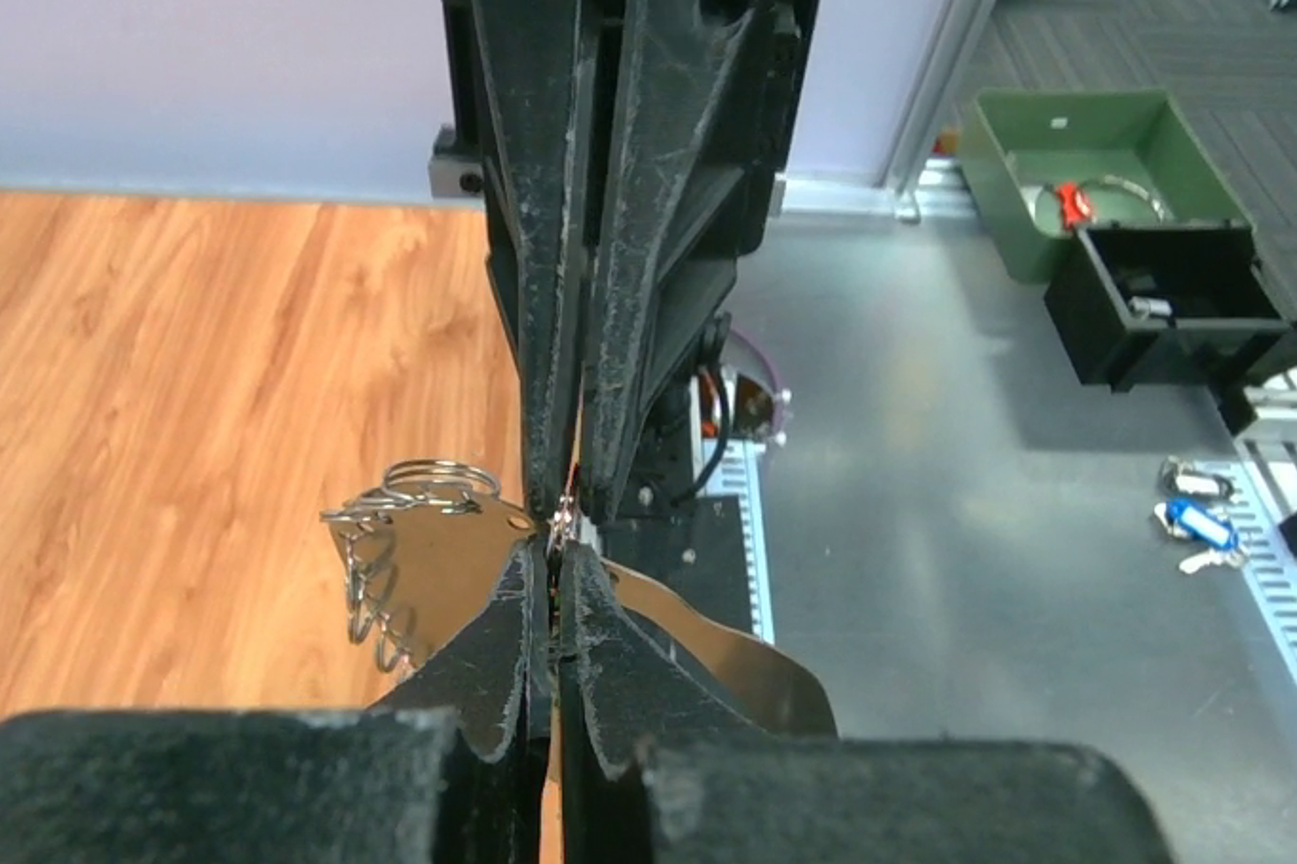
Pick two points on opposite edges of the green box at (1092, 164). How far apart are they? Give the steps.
Real span ≈ 20.9 cm
Endpoints: (975, 197), (1193, 137)
Span in the image = √((1193 - 975)² + (197 - 137)²) = 226 px
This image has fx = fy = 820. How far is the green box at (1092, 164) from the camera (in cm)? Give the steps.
Distance from the camera = focal length · real span / span in the image = 820 · 20.9 / 226 = 75.8 cm
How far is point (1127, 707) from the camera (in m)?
0.514
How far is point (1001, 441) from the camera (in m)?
0.632
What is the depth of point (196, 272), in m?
0.727
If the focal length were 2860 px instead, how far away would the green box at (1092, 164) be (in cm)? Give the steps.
Distance from the camera = focal length · real span / span in the image = 2860 · 20.9 / 226 = 264.5 cm
